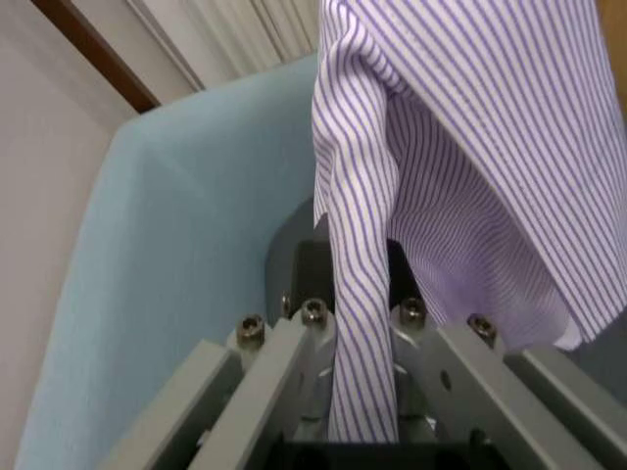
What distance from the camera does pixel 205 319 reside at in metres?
0.570

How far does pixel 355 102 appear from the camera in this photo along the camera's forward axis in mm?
114

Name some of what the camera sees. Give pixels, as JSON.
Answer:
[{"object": "brown strip", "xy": [93, 50]}]
